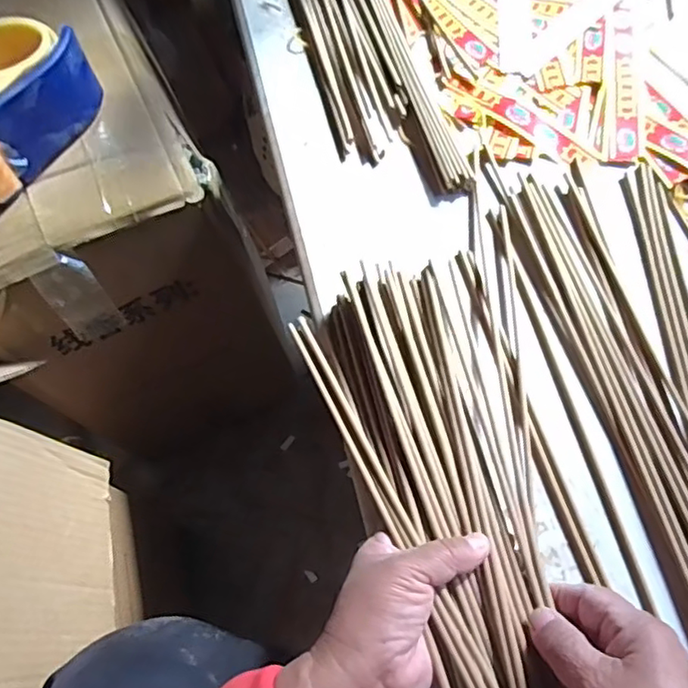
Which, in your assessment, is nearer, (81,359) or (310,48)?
(310,48)

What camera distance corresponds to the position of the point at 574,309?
1.372ft

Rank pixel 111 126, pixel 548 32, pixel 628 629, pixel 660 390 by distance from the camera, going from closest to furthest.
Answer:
pixel 628 629, pixel 660 390, pixel 548 32, pixel 111 126

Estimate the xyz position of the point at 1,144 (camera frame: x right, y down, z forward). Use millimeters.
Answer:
(-257, -142, 525)

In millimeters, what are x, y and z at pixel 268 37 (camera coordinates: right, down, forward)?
(-57, -242, 568)

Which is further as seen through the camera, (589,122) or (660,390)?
(589,122)

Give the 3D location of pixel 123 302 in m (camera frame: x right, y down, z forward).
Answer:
(-0.204, -0.030, 0.611)

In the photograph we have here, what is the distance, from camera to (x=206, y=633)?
14.67 inches

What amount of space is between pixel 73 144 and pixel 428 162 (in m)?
0.303

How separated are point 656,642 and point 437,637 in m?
0.107

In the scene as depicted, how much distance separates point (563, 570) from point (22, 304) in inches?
19.63

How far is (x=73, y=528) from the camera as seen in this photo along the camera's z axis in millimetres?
508

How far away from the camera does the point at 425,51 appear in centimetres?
54.1

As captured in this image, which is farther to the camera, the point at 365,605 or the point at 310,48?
the point at 310,48

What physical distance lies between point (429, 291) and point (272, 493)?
49.7 cm

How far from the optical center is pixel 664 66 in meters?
0.510

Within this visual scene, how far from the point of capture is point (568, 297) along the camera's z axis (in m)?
0.423

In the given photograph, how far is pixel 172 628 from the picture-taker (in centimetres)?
36.4

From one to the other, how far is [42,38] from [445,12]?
1.080 ft

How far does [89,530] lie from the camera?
52.7cm

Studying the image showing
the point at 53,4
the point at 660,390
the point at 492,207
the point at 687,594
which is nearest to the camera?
the point at 687,594

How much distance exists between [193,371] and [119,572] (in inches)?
9.80

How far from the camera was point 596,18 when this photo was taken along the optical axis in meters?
0.530
